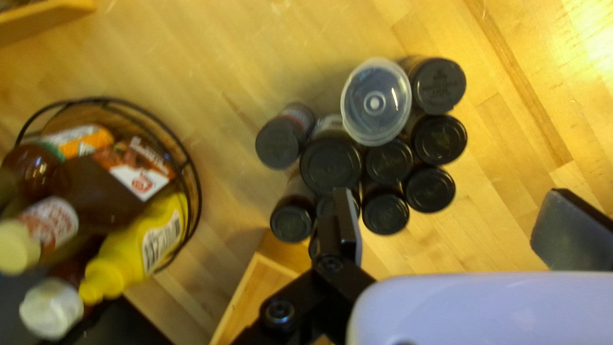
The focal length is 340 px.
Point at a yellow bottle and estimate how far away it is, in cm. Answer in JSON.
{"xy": [134, 249], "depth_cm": 33.6}
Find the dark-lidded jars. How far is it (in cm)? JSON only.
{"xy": [330, 165], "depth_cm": 28.6}
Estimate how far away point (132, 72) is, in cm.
41.5
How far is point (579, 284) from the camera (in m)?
0.08
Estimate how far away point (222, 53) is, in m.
0.39
